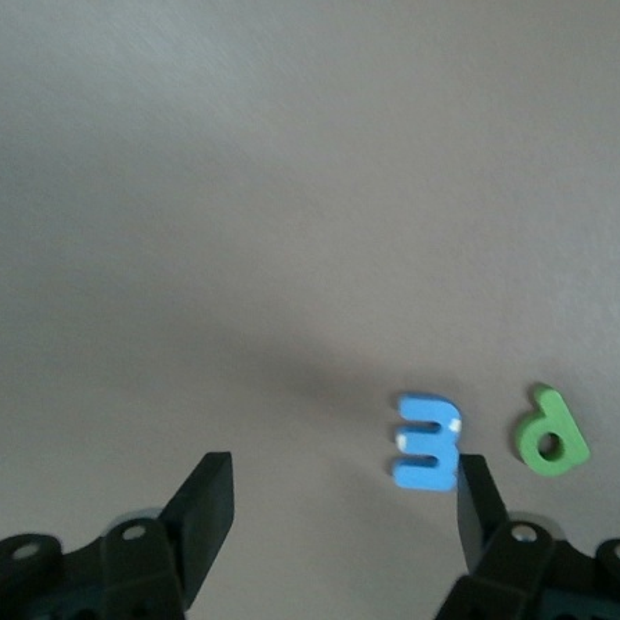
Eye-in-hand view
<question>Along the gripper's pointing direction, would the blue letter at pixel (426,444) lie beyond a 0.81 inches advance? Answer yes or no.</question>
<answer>yes</answer>
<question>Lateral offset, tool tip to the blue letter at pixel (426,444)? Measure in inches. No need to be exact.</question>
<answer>1 right</answer>
